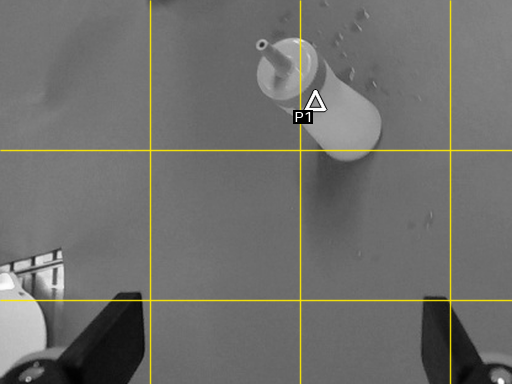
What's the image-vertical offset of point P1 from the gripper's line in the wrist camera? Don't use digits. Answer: Sixty-one millimetres up
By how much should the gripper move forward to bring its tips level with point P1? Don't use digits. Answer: Two hundred eight millimetres
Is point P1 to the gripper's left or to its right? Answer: Right
